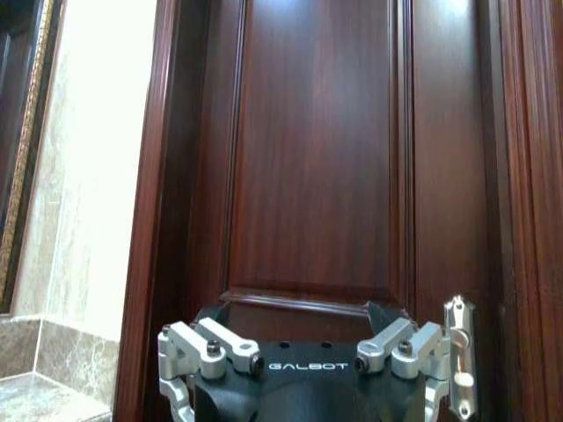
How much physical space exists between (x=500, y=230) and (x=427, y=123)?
7.84 inches

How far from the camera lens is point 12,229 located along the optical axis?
0.78 m

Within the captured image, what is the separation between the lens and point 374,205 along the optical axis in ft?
1.85

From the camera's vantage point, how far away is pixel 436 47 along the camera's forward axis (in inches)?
21.69

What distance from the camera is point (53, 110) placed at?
2.935 ft

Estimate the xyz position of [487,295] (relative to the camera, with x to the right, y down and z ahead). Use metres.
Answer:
(0.324, 0.098, 0.455)

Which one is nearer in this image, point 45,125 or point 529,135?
point 529,135

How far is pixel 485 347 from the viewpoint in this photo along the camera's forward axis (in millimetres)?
444

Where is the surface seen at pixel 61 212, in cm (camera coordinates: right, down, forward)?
(-71.1, -0.4, 90.5)

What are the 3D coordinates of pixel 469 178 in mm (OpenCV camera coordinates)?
(319, -47, 494)

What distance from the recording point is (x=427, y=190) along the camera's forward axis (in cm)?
52.4

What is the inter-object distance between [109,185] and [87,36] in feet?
1.56

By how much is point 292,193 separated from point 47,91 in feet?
2.66

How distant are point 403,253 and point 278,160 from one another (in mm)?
318

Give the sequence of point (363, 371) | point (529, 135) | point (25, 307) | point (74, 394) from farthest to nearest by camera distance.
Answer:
1. point (25, 307)
2. point (74, 394)
3. point (529, 135)
4. point (363, 371)

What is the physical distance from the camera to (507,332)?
38.5 cm

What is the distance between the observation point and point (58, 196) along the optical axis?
910 mm

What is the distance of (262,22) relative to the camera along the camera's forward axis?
2.520ft

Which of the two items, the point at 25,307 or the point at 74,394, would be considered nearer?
the point at 74,394

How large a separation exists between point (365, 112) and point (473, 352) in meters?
0.38

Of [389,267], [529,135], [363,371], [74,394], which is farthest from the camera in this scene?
[74,394]

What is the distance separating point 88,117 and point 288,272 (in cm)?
78.9

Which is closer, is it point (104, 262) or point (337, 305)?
point (337, 305)
